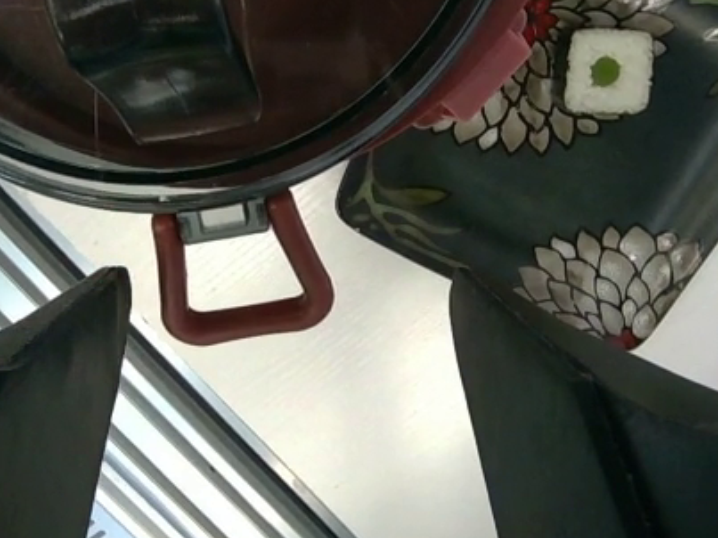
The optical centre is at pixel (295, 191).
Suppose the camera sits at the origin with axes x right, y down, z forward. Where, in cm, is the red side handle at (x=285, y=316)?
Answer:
(-0.2, 2.8, 15.4)
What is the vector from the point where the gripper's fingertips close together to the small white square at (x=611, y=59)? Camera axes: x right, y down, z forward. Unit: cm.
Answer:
(15.4, -8.3, 18.6)
